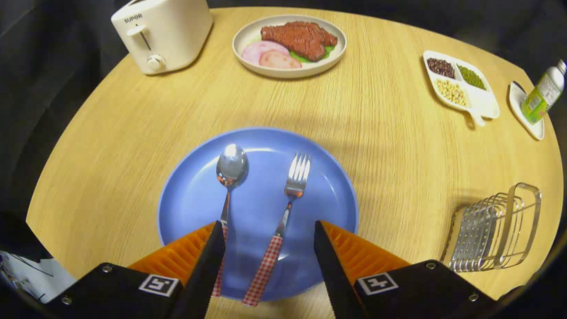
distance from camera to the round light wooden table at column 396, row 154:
25 centimeters
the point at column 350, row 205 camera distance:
20 centimeters
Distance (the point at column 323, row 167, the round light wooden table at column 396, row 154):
10 centimeters
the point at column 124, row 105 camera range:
31 centimeters
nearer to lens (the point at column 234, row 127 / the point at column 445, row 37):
the point at column 234, row 127
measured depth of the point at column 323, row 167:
23 centimeters
